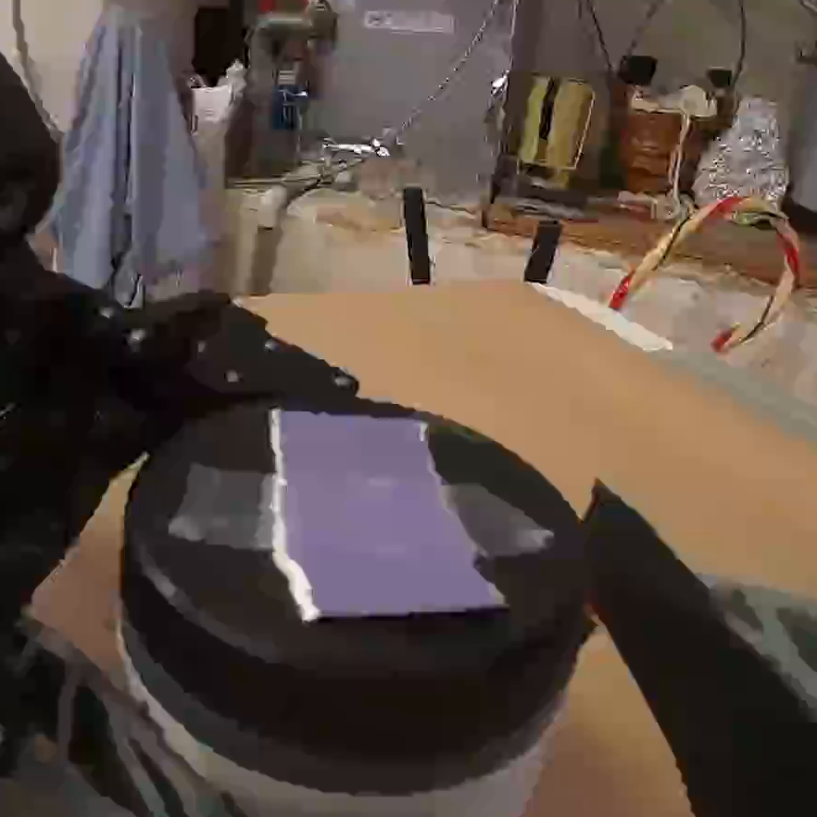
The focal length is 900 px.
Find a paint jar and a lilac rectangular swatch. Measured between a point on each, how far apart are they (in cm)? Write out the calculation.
Paint jar: at (378, 742), depth ≈ 11.7 cm
Lilac rectangular swatch: at (370, 538), depth ≈ 13.6 cm
Gap across the image ≈ 2.3 cm
Depth gap = 13.6 − 11.7 = 1.9 cm
Distance = √(gap across the image² + depth gap²) = √(2.3² + 1.9²) = 3.0 cm
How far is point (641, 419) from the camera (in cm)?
36.8
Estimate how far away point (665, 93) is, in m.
1.552
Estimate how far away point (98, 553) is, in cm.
25.7
